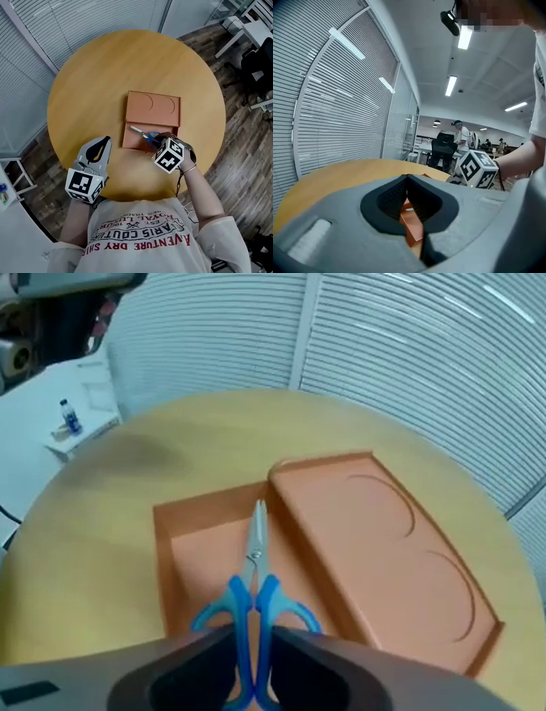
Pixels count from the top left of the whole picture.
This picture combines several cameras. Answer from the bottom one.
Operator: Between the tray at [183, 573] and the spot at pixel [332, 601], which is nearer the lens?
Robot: The spot at pixel [332, 601]
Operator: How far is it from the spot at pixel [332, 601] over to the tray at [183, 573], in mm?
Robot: 132 millimeters
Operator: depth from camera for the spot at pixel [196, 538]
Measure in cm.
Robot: 19.5 centimeters
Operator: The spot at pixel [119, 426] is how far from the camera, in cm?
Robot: 35.8 centimeters
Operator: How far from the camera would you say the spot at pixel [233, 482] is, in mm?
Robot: 274 millimeters
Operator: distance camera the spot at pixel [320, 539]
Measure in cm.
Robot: 15.1 centimeters
